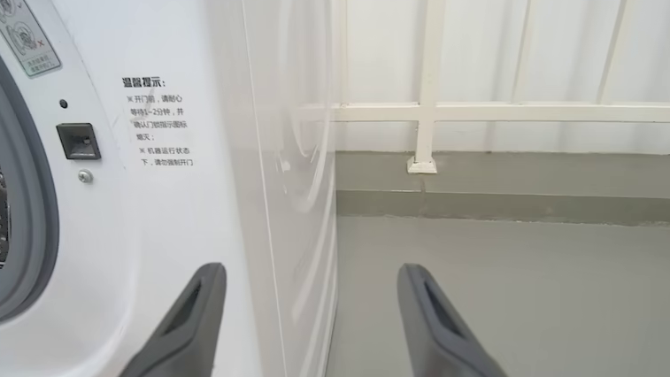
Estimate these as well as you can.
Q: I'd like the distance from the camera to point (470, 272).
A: around 94 centimeters
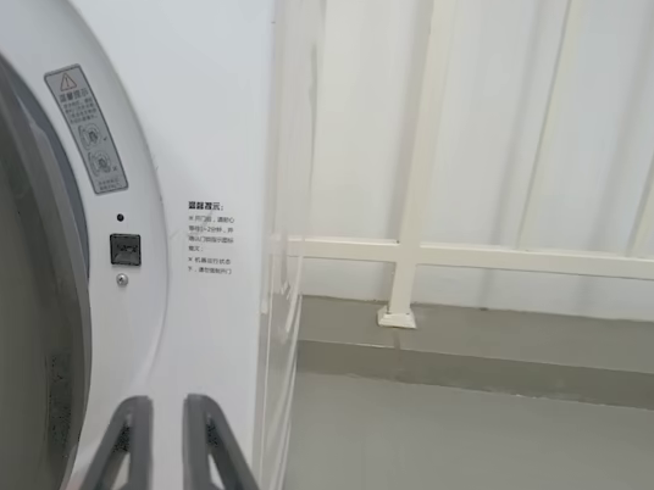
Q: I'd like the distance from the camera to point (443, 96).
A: around 137 centimeters
